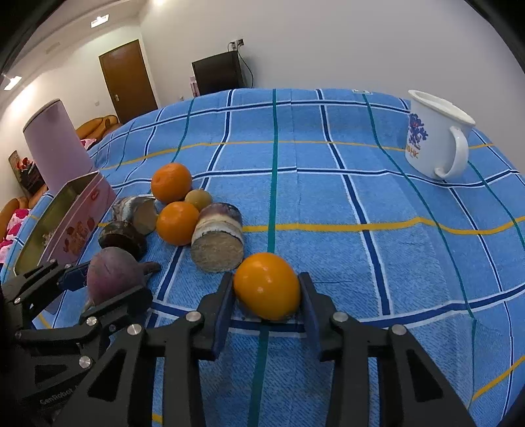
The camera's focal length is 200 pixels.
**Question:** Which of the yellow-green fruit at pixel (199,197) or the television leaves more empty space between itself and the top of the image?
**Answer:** the yellow-green fruit

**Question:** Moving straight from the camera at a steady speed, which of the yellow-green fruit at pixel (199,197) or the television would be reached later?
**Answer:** the television

